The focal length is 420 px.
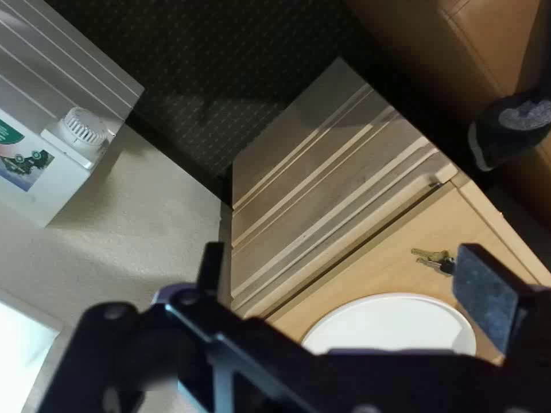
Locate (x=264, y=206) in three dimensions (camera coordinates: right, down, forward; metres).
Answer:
(-0.022, 0.001, 0.870)

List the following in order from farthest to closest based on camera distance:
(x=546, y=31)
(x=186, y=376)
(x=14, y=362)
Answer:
(x=14, y=362) → (x=546, y=31) → (x=186, y=376)

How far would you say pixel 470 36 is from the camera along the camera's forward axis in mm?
463

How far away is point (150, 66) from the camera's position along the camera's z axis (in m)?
1.171

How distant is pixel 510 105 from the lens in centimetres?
48.0

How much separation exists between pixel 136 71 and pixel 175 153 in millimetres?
251

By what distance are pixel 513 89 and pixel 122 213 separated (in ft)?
2.296

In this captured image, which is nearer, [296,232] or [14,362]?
[14,362]

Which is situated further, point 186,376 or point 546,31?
point 546,31

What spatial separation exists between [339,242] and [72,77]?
0.581 meters

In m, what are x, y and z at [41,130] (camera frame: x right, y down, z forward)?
(-0.328, -0.107, 0.582)

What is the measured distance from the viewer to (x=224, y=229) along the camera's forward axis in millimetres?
1142

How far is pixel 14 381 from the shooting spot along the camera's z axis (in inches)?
20.73

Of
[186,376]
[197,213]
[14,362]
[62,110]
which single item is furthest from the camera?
[197,213]

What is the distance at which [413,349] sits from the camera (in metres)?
0.639

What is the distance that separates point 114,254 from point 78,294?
13.2cm

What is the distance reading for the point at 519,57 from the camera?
1.558 ft

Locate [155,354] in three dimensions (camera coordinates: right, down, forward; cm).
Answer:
(-3.2, 4.0, 11.1)

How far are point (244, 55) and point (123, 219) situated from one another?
601mm

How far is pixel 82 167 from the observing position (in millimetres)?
606

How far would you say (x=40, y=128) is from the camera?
58.6 centimetres

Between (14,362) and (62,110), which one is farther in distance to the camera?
(62,110)

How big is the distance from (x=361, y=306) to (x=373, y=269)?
0.059 meters
